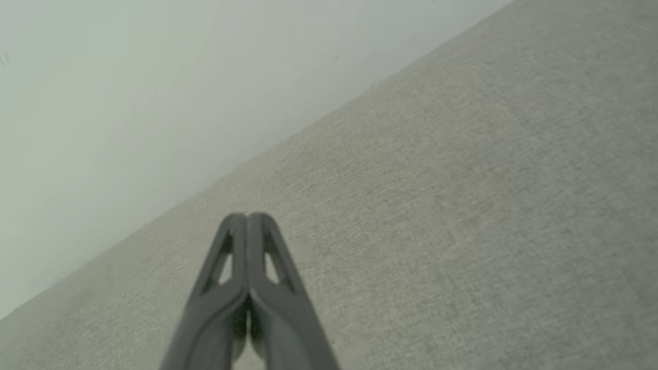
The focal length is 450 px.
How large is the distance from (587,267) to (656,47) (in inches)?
6.02

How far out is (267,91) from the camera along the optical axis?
0.635 meters

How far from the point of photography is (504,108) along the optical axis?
1.011 feet

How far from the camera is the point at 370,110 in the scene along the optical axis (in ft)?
1.351

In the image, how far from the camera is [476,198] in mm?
263

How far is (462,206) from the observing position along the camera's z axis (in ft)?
0.863

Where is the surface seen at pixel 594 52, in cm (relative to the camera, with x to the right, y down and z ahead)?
(16.1, -8.2, 30.7)

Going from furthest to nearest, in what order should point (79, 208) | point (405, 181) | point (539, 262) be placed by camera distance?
point (79, 208) → point (405, 181) → point (539, 262)

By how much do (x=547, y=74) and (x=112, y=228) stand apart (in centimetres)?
69.4

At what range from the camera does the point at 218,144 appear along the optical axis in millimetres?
673

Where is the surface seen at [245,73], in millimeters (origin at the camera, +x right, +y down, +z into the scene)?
(-116, -157, 616)

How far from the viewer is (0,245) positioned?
29.39 inches

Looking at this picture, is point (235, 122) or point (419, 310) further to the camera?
point (235, 122)

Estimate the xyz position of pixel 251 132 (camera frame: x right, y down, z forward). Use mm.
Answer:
(-117, -80, 669)

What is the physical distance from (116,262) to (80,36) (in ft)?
1.049

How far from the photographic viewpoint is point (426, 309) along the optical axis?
225 millimetres

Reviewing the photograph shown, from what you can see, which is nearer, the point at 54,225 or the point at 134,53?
the point at 134,53

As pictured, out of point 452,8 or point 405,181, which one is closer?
point 405,181

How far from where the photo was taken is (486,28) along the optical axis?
41.7cm

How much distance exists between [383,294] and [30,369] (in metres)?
0.375

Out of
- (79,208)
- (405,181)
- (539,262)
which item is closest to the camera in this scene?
(539,262)

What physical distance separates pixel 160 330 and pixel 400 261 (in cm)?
19.3

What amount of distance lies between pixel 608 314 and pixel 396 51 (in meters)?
0.494
